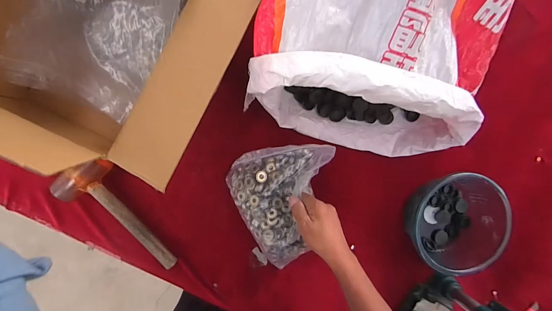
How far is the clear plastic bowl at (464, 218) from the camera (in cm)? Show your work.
Edges: (403, 224), (512, 224)
Real size ≈ 23.9 cm
Size in pixels = 512 - 403 = 109 px
Focal length ≈ 260 px
Distance from the camera = focal length · real size / size in pixels = 260 · 23.9 / 109 = 57.0 cm
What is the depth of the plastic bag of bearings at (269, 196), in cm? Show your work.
Edges: (280, 146), (280, 269)
Real size ≈ 24.5 cm
Size in pixels = 269 - 146 = 123 px
Distance from the camera = focal length · real size / size in pixels = 260 · 24.5 / 123 = 51.8 cm
